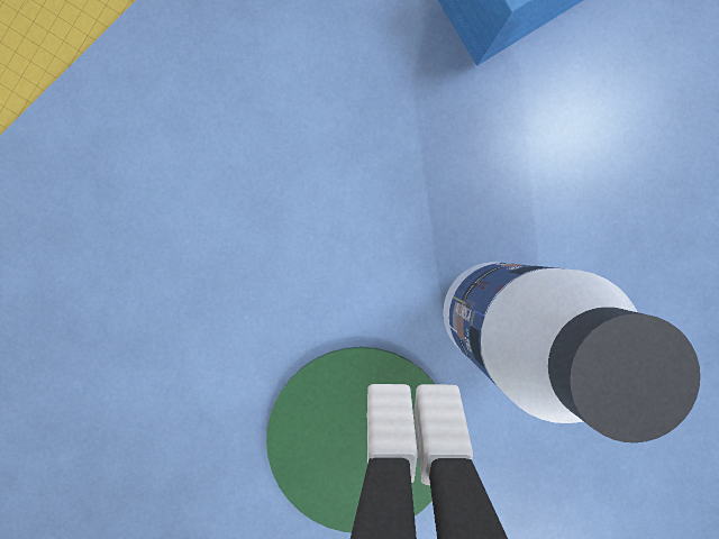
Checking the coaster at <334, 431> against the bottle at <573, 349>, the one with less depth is the bottle.
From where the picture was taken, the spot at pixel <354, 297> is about 22.7cm away.
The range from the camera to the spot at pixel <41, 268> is 22.6cm.
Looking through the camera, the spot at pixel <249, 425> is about 23.0cm away.
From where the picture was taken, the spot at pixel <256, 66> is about 22.3cm away.
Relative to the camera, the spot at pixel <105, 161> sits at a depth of 22.4cm.
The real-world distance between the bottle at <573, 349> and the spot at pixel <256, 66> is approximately 18.4cm.
